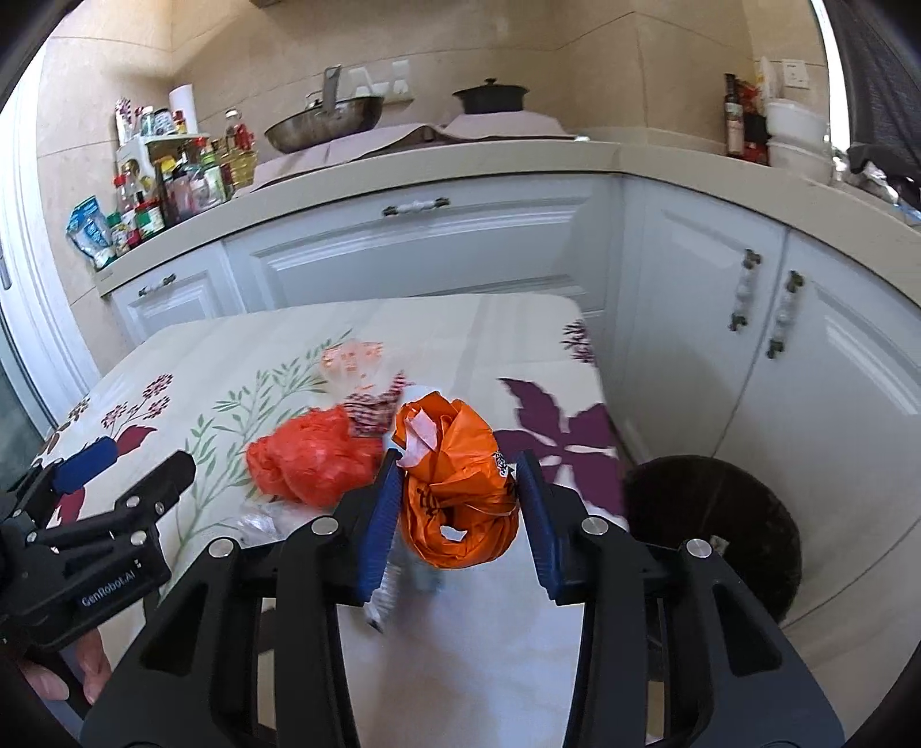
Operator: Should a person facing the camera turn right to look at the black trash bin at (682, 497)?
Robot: no
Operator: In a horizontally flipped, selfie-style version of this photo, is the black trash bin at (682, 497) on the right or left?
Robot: left
